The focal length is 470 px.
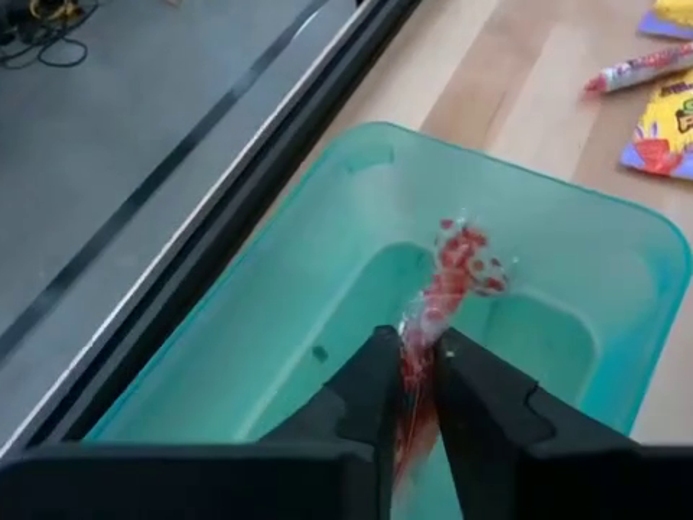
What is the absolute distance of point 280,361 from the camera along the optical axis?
7.99 inches

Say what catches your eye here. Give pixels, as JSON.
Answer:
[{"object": "small red-and-clear twisted candy roll", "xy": [454, 267]}]

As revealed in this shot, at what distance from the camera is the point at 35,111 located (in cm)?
199.1

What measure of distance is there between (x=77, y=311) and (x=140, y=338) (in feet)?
4.52

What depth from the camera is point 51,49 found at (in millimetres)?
2243

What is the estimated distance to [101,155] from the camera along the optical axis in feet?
5.75

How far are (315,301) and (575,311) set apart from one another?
11.1 cm

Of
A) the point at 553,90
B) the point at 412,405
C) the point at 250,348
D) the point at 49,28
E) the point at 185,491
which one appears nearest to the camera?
the point at 185,491

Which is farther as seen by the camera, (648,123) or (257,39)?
(257,39)

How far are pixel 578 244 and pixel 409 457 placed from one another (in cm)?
9.9

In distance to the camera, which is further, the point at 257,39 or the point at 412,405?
the point at 257,39

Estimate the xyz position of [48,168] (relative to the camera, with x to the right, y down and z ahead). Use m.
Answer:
(-1.095, -0.338, 1.779)

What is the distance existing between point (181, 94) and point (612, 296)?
1.94m

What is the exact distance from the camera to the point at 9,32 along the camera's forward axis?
2.40 meters

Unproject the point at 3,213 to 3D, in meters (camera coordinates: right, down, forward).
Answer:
(-1.201, -0.165, 1.702)

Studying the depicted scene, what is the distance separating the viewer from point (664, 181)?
0.704ft

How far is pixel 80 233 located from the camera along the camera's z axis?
1.57 m

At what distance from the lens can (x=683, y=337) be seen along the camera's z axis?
6.96 inches
